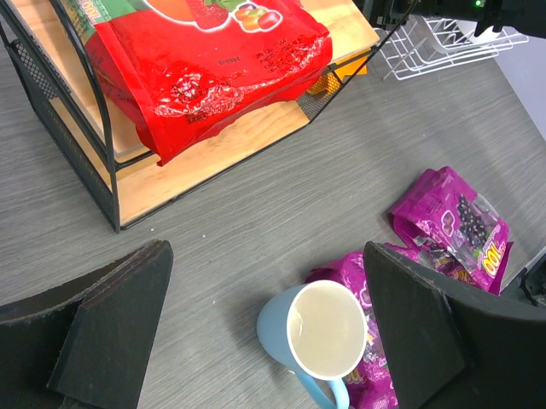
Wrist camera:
Does the red bag at (184, 66) appear somewhere other than right of the photo's centre?
=> yes
Swinging the camera left or right: which one points it more at the red bag at (184, 66)?
=> left
